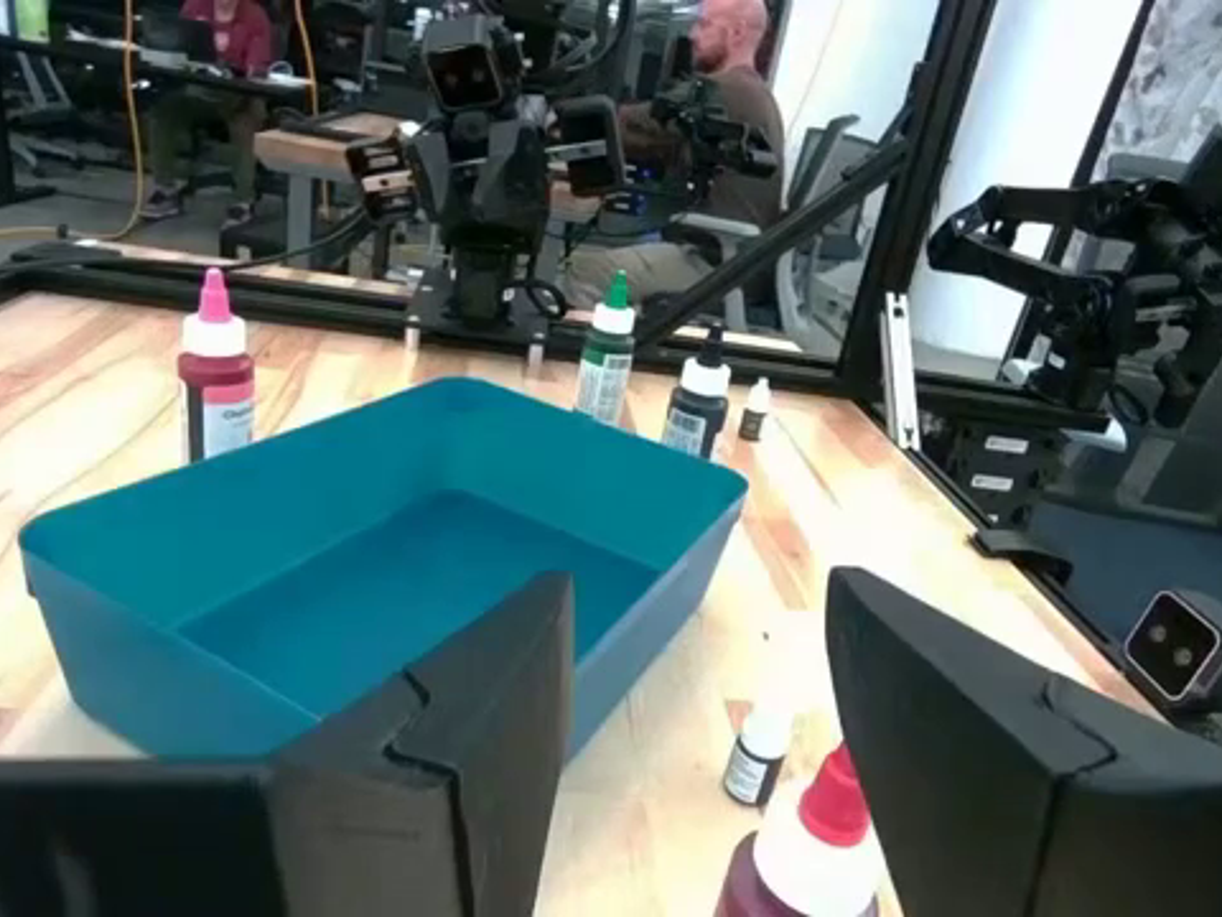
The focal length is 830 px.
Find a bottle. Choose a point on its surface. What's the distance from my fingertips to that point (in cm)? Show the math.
Where the fingertips would meet: pixel (708, 610), depth ≈ 11.0 cm
Bottle: pixel (215, 365), depth ≈ 36.2 cm
Forward = object depth - fingertip depth = 36.2 - 11.0 = 25.2 cm
Right of the fingertips ≈ -19.4 cm
Down from the fingertips ≈ -6.4 cm
Distance = √(forward² + right² + down²) = √(25.2² + (-19.4)² + (-6.4)²) = 32.4 cm
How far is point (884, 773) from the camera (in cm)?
8.6
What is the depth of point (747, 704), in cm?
36.3
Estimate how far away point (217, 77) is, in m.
3.137
